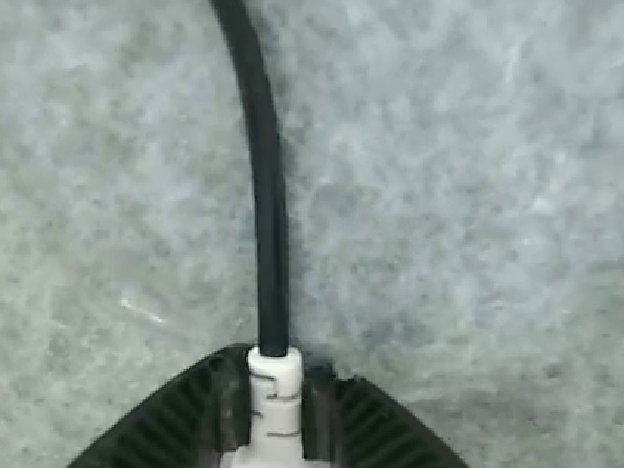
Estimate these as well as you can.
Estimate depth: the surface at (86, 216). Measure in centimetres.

Estimated at 10.8cm.

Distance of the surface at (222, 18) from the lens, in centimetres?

Depth: 9.1cm.

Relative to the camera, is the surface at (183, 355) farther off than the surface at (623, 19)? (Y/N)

Y

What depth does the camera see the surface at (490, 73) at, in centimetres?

Somewhere near 9.5cm.

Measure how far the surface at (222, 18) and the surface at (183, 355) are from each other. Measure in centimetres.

They're about 5.9cm apart.

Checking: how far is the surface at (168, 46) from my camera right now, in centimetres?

The depth is 9.6cm.

